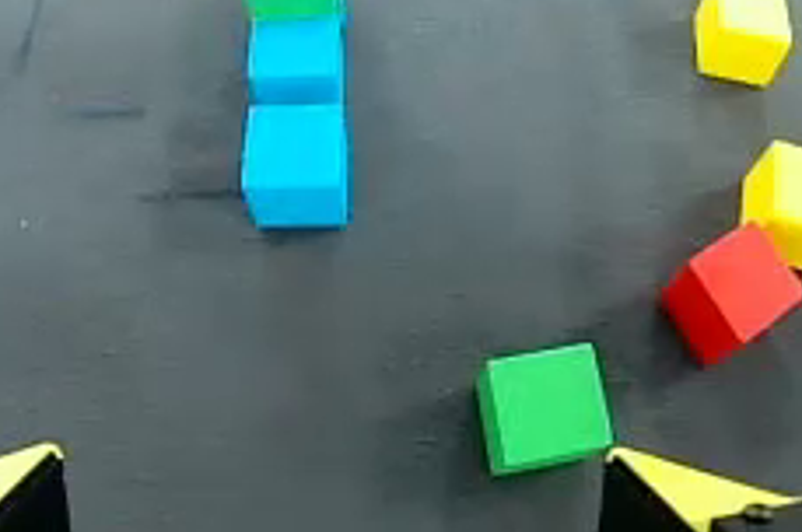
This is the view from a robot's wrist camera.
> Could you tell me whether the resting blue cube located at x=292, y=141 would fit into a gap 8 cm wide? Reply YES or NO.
YES
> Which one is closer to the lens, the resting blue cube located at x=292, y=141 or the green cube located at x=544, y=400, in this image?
the green cube
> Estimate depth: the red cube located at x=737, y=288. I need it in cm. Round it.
about 19 cm
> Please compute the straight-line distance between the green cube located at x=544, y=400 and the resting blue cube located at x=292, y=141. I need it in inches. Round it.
about 4 in
